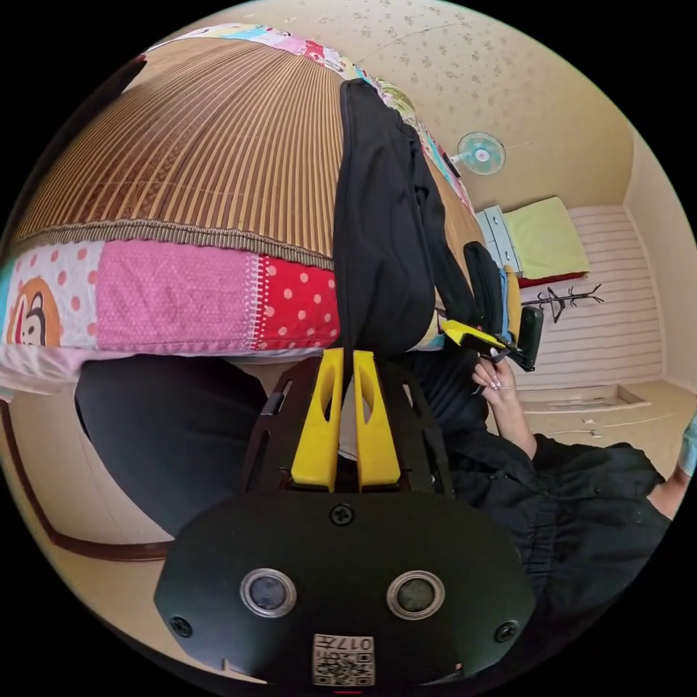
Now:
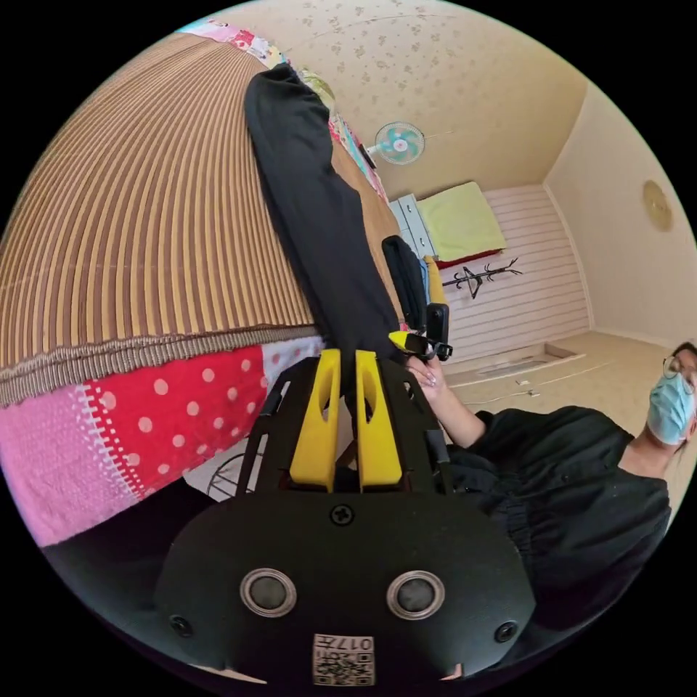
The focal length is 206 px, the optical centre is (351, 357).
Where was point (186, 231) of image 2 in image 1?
[322, 203]
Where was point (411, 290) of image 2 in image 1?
[488, 294]
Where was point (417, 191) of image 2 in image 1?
[503, 203]
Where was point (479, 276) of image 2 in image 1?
[562, 300]
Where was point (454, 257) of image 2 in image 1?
[538, 275]
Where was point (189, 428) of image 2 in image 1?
[306, 311]
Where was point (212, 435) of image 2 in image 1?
[316, 325]
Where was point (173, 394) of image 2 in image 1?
[305, 284]
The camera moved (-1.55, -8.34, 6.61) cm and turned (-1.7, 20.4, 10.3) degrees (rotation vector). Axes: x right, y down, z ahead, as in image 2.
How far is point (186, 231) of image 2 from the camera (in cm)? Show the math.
Same point in image 1: (322, 203)
Lens distortion: too large to triangulate
Depth by eye ~ 10.2 cm
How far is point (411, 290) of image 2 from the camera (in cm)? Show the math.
Same point in image 1: (488, 294)
Lens distortion: too large to triangulate
Depth by eye ~ 78.8 cm
